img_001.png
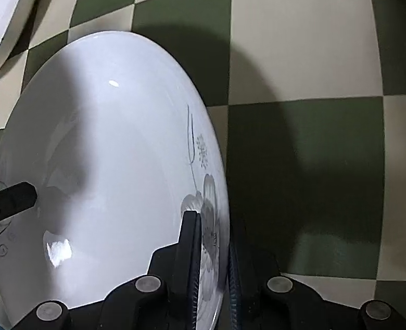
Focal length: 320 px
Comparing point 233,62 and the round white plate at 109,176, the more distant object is the round white plate at 109,176.
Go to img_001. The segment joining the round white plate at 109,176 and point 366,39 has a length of 6.1 in.
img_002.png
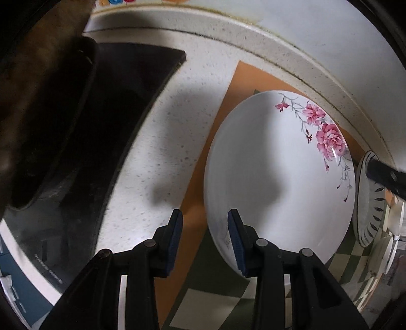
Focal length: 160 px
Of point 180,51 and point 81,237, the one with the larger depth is point 180,51.
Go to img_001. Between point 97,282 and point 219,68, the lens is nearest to point 219,68.
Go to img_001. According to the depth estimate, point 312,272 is 5.1 in from the camera.
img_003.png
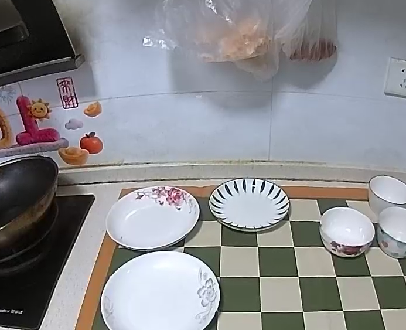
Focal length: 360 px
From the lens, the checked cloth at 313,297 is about 22.9 in away.
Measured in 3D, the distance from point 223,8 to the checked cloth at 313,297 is 20.6 in.
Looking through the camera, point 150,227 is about 30.4 in away.
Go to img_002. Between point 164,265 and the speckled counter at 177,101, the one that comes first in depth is point 164,265.
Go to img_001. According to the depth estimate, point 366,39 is 4.8 in from the camera.
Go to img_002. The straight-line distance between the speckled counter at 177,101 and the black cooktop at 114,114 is 2.7 in.
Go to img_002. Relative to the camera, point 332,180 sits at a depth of 5.7 in.
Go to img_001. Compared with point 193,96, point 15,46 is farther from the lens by 6.8 in.
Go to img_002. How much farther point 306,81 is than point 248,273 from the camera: 4.1 in.
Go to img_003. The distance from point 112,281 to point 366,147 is 26.2 in.
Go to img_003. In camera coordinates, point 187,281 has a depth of 24.7 in.
